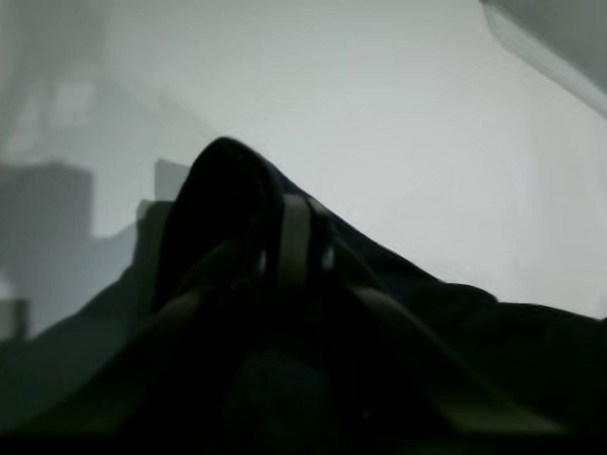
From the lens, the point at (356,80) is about 11.6 inches away.
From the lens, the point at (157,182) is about 7.6 inches away.
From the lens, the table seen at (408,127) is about 12.1 inches away.
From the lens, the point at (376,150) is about 11.1 inches away.
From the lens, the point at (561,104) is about 18.3 inches away.
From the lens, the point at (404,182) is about 11.3 inches away.
